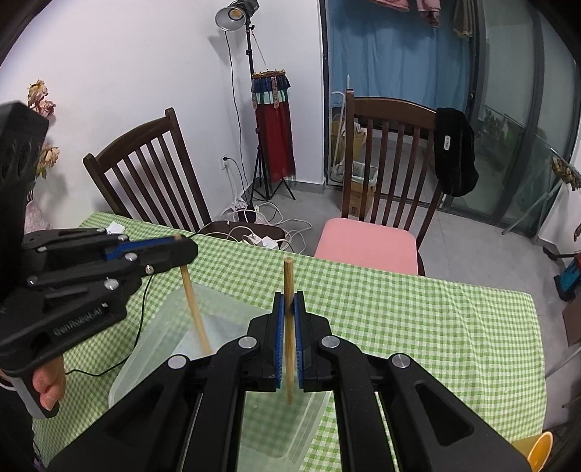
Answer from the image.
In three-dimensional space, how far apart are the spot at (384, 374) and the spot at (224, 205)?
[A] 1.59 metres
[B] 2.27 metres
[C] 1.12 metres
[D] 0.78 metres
[A] 1.59 metres
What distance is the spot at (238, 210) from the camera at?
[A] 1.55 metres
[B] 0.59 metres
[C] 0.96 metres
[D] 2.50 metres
[A] 1.55 metres
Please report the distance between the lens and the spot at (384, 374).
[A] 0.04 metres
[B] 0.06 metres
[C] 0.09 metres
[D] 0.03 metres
[B] 0.06 metres
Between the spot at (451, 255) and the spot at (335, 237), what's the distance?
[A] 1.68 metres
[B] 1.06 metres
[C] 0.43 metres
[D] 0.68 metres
[B] 1.06 metres
